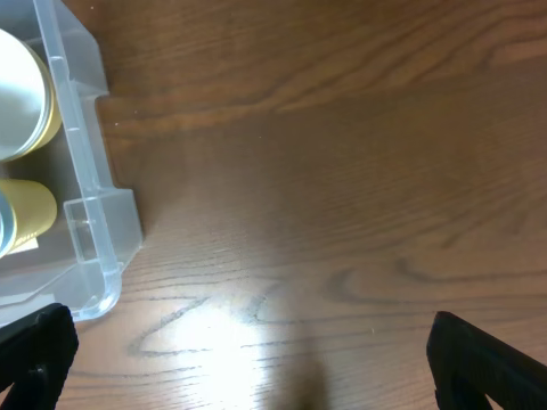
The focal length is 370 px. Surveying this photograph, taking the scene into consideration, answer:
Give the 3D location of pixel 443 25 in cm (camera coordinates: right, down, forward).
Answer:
(17.2, -18.2, 38.5)

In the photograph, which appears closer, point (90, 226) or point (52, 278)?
point (90, 226)

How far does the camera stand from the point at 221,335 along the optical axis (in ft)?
1.359

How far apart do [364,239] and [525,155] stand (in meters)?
0.190

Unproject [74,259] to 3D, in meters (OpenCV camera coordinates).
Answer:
(-0.221, 0.060, 0.395)

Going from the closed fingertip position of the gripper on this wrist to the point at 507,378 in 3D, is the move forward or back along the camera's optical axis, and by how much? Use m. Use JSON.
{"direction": "back", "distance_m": 0.026}

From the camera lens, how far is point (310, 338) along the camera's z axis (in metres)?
0.419

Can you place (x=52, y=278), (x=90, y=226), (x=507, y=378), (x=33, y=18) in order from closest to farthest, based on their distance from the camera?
1. (x=507, y=378)
2. (x=90, y=226)
3. (x=33, y=18)
4. (x=52, y=278)

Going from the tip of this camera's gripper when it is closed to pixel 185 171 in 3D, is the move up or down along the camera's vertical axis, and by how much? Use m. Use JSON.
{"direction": "up", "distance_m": 0.070}

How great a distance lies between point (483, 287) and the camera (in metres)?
0.421

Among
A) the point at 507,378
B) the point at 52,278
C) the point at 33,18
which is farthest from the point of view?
the point at 52,278

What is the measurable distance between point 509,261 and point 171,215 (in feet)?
1.217

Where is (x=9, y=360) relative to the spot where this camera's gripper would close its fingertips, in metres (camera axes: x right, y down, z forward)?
(-0.046, -0.003, -0.024)

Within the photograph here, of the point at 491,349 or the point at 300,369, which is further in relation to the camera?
the point at 300,369

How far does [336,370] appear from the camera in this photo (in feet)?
1.395

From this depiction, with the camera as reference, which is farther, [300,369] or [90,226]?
[300,369]

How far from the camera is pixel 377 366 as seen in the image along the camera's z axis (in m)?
0.426

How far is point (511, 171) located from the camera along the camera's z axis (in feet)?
1.334

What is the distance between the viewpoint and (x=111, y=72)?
0.374m

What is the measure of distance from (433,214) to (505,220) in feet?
0.254

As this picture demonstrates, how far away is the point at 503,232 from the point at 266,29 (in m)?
0.332

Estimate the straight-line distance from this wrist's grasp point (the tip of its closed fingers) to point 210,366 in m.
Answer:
0.363

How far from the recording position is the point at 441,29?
385mm

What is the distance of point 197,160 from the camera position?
0.390 meters

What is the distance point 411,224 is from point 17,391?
0.390 metres

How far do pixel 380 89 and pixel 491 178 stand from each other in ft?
0.499

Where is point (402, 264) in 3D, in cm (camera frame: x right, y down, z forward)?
(14.0, 6.5, 41.4)
